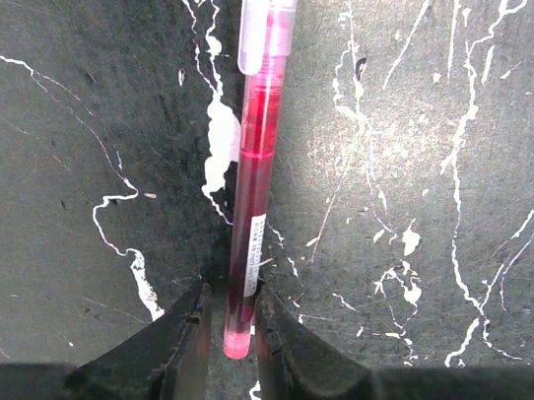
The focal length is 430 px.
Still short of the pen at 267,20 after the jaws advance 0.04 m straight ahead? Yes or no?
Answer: no
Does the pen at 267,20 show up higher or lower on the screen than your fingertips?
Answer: higher
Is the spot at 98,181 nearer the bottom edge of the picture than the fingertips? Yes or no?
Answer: no
